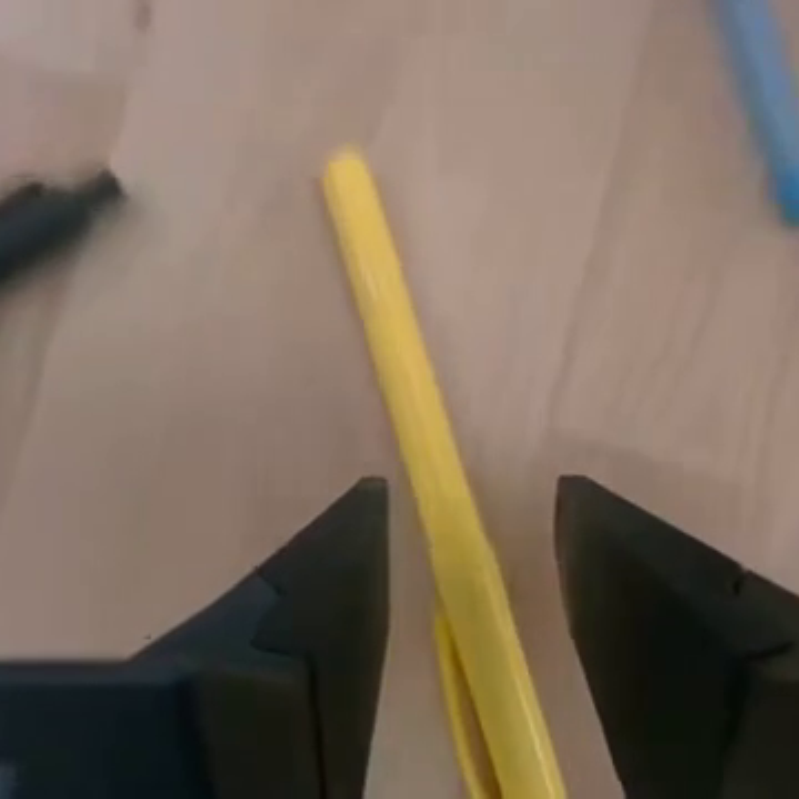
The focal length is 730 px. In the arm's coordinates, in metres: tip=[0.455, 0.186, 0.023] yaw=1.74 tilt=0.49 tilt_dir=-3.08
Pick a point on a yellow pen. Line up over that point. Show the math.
Yellow pen: pixel (476, 611)
Going straight down, the gripper lands at: (451, 514)
Error right in the picture ≈ 0.004 m
Error up in the picture ≈ -0.017 m
Picture right, in the arm's axes = (cos(yaw), sin(yaw)) = (cos(1.74), sin(1.74)) = (-0.168, 0.986)
Picture up, in the arm's axes = (-sin(yaw), cos(yaw)) = (-0.986, -0.168)
Move = error right · picture right + error up · picture up = 0.004 · (-0.168, 0.986) + (-0.017) · (-0.986, -0.168) = (0.016, 0.007) m
Goal = tip + move = (0.455, 0.186) + (0.016, 0.007) = (0.471, 0.193) m
Length of the move = √(0.016² + 0.007²) = 0.017 m
Lined up before the move (within 0.02 m)? 0.017 < 0.02, so yes
